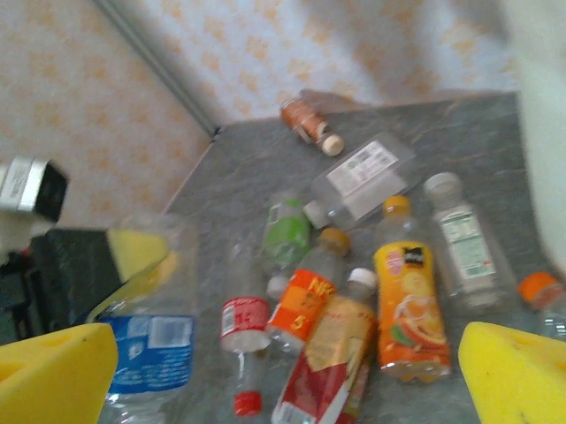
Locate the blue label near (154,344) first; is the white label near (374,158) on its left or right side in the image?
right
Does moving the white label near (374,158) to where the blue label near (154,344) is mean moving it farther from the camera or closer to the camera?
closer
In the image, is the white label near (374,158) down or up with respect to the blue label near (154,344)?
up
